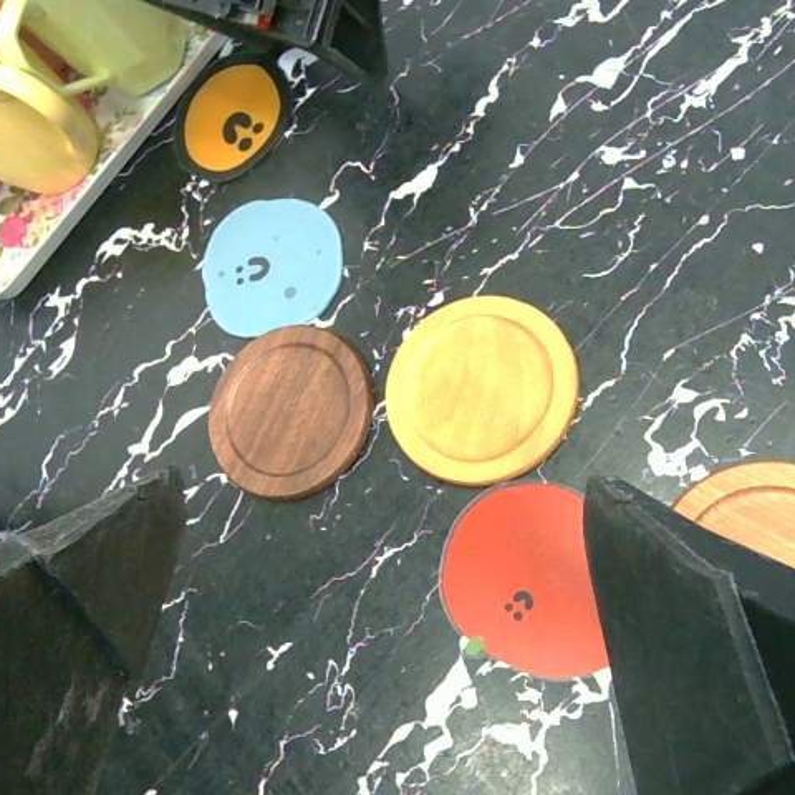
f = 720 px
Teleop here — fingers closer to the red coaster near (x=514, y=578) or the dark wooden coaster near (x=293, y=398)?
1) the red coaster 2) the dark wooden coaster
-> 1
In this wrist-cam shot, is the pale blue coaster near (x=270, y=269) on the left or the right side of the fingers?
1) left 2) right
-> 1
How far are the gripper fingertips from the yellow-orange coaster near (x=484, y=371)?
1) 18.8 cm 2) 32.8 cm
-> 1
